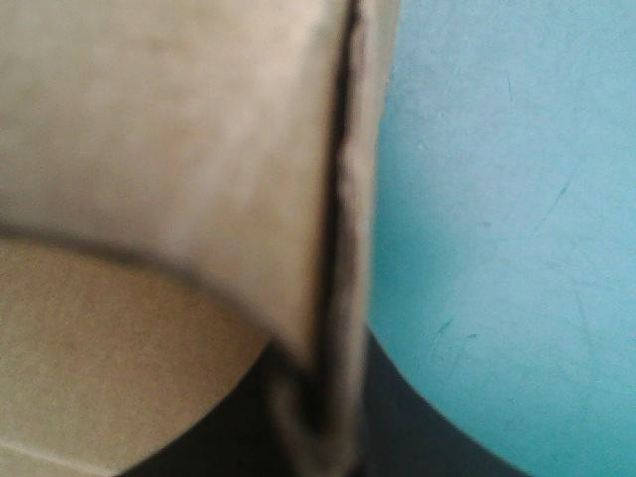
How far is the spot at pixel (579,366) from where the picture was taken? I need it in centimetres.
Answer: 23.2
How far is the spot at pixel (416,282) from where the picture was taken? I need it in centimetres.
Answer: 23.9
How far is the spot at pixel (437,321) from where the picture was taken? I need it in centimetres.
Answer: 23.9
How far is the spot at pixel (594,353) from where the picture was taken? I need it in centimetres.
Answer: 23.1
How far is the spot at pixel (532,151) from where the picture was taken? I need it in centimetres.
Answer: 22.6
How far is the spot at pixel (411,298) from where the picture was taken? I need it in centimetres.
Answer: 24.0
